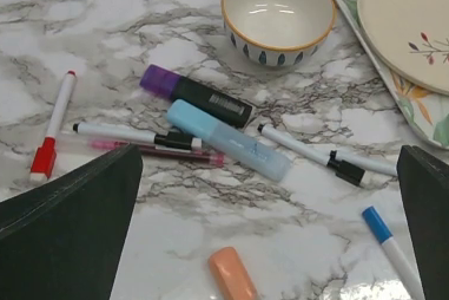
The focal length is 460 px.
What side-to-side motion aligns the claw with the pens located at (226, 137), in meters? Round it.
0.05 m to the left
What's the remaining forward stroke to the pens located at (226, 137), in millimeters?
151 mm
